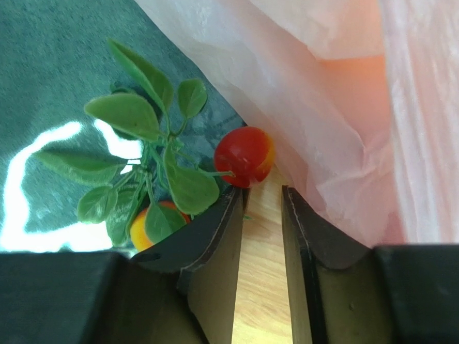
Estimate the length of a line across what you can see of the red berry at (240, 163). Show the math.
Physical span ≈ 2.6 cm
Edge pixels: (231, 183), (258, 129)
Span in the image = √((258 - 231)² + (183 - 129)²) = 60 px
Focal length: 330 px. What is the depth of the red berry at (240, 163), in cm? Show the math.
Distance from the camera = focal length · physical span / span in the image = 330 · 2.6 / 60 = 14.3 cm
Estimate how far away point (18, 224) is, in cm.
15.2
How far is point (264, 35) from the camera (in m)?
0.16
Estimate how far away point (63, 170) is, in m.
0.15
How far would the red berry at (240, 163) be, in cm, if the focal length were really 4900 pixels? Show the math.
Distance from the camera = focal length · physical span / span in the image = 4900 · 2.6 / 60 = 212.3 cm
